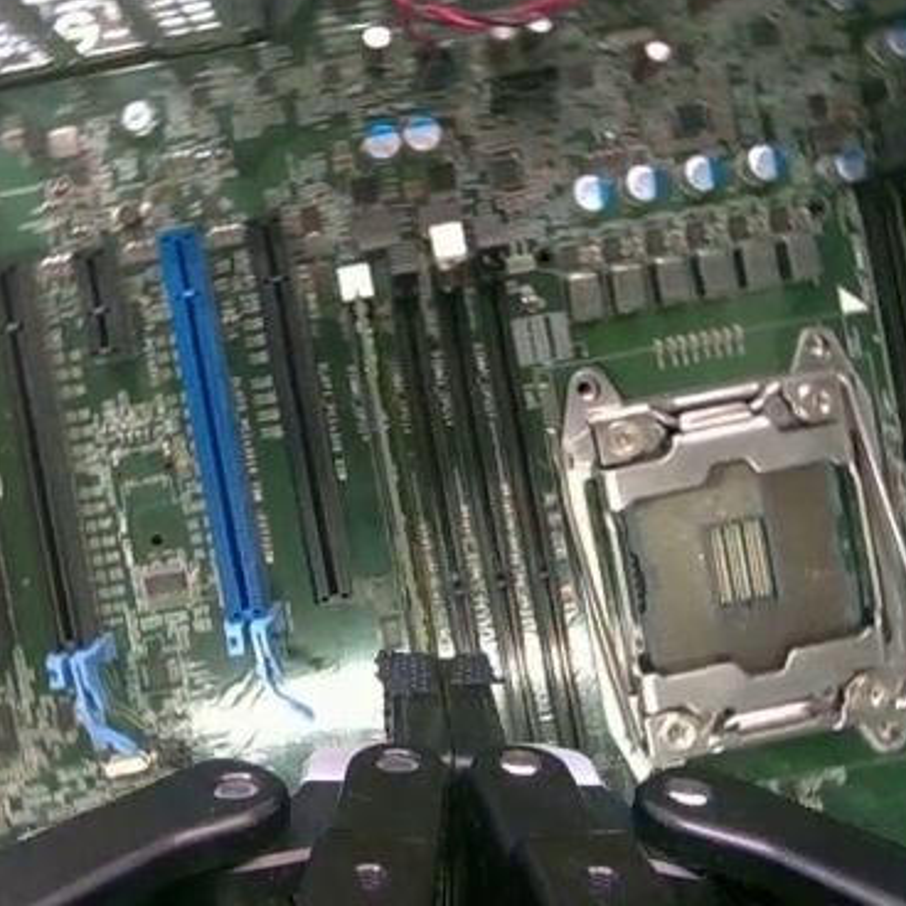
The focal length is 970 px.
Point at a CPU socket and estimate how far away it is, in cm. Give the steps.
Pixel: (749, 574)
Edges: (719, 389), (777, 736)
Apparent size = √((777 − 719)² + (736 − 389)²) = 352 px
Actual size ≈ 8.3 cm
Distance = focal length × actual size / apparent size = 970 × 8.3 / 352 = 22.9 cm
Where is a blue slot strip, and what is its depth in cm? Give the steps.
Pixel: (185, 272)
Edges: (180, 230), (251, 637)
Apparent size = √((251 − 180)² + (637 − 230)²) = 413 px
Actual size ≈ 9.5 cm
Distance = focal length × actual size / apparent size = 970 × 9.5 / 413 = 22.3 cm
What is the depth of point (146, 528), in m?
0.232
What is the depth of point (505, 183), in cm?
23.2
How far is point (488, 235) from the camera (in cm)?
21.4
